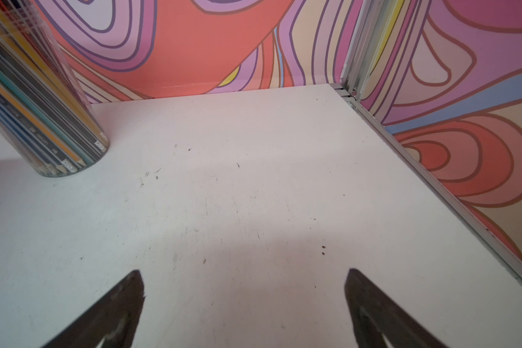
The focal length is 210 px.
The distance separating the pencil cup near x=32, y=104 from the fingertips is 10.0 in.
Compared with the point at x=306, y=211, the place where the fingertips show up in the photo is lower.
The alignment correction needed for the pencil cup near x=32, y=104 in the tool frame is 8.2 in to the left and 1.7 in up.
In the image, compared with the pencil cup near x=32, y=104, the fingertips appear lower.
